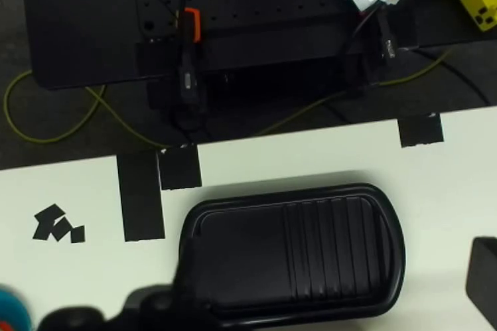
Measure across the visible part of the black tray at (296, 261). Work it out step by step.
Physical size ≈ 15.0 cm
Opposite edges: (282, 193), (295, 323)
Size in pixels = sqrt((295 - 282)^2 + (323 - 193)^2) = 131 px
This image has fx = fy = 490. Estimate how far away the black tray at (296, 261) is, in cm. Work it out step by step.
Distance from the camera = focal length * physical size / size in pixels = 490 * 15.0 / 131 = 56.1 cm
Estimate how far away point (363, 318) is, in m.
0.558
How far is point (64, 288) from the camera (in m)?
0.604
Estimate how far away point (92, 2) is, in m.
0.703
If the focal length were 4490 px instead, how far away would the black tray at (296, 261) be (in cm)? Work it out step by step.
Distance from the camera = focal length * physical size / size in pixels = 4490 * 15.0 / 131 = 514.1 cm
